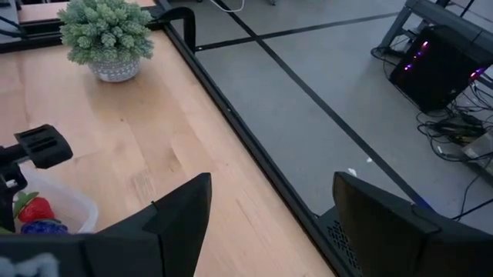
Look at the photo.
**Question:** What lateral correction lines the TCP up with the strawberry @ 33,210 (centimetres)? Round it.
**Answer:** 27 cm to the left.

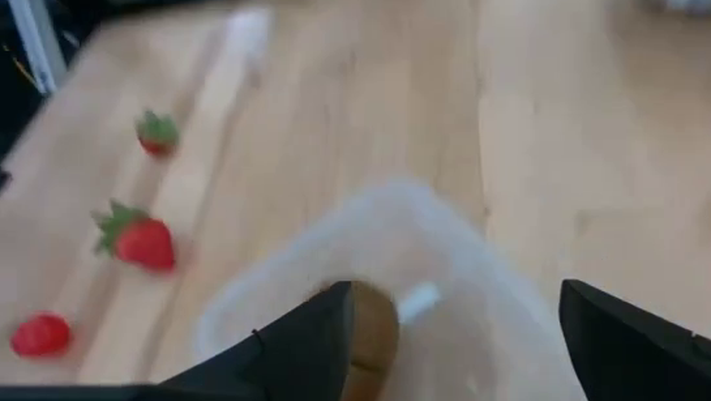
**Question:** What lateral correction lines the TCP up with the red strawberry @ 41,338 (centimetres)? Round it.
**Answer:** 23 cm to the left.

